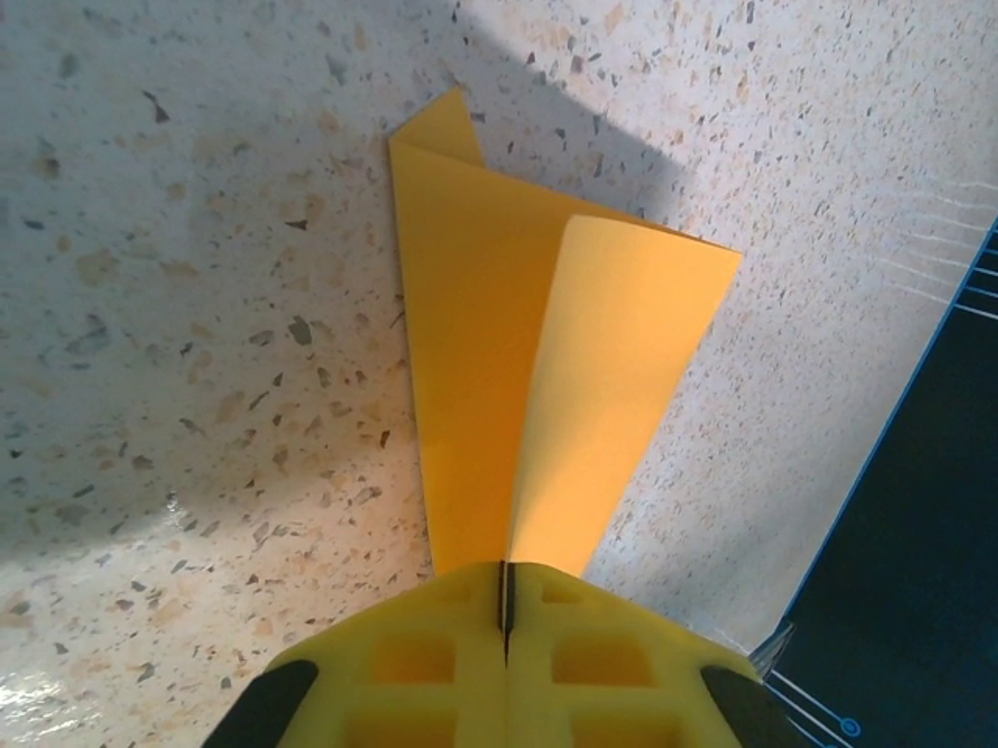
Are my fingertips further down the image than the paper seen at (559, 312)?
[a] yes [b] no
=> a
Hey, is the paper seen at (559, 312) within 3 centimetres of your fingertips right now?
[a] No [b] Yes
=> a
